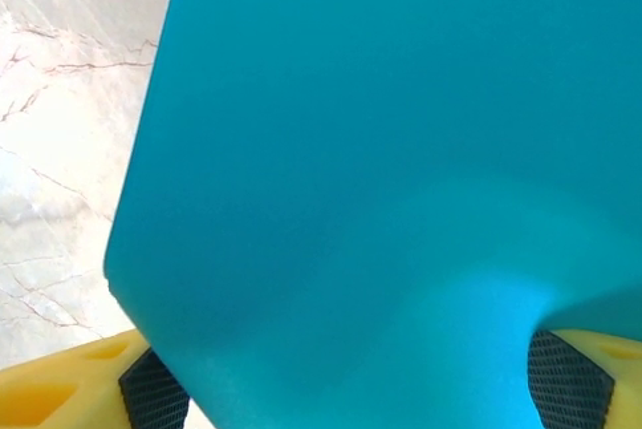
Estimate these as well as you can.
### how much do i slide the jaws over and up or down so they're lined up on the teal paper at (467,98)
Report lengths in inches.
Adjust 0.5 inches to the right and 1.9 inches up.

